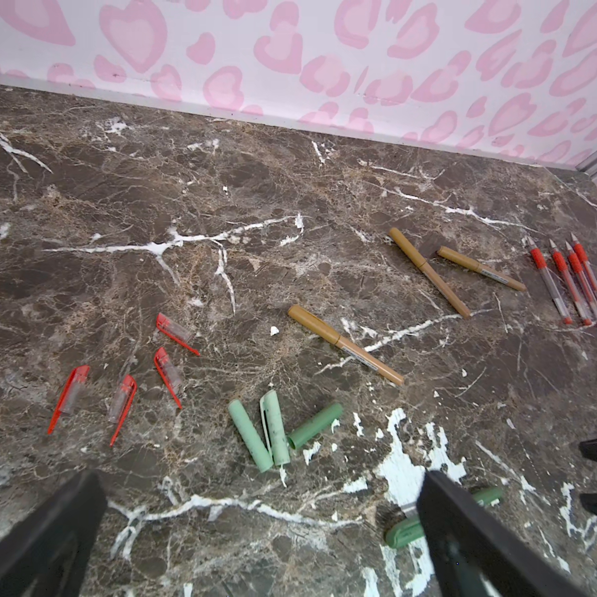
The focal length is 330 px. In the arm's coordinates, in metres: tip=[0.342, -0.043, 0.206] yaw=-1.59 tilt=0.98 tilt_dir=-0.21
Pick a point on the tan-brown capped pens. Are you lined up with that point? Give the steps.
Tan-brown capped pens: at (345, 344)
Going straight down, the gripper lands at: (185, 491)
Gap right in the picture: about 0.150 m
Gap up in the picture: about 0.124 m
Picture right, in the arm's axes = (cos(yaw), sin(yaw)) = (cos(-1.59), sin(-1.59)) = (-0.019, -1.000)
Picture up, in the arm's axes = (-sin(yaw), cos(yaw)) = (1.000, -0.019)
Move = gap right * picture right + gap up * picture up = 0.150 * (-0.019, -1.000) + 0.124 * (1.000, -0.019) = (0.121, -0.152) m
New position = tip + move = (0.342, -0.043) + (0.121, -0.152) = (0.463, -0.195) m
Length of the move = sqrt(0.121^2 + (-0.152)^2) = 0.194 m
Lined up (within 0.02 m)? 0.194 >= 0.02, so no
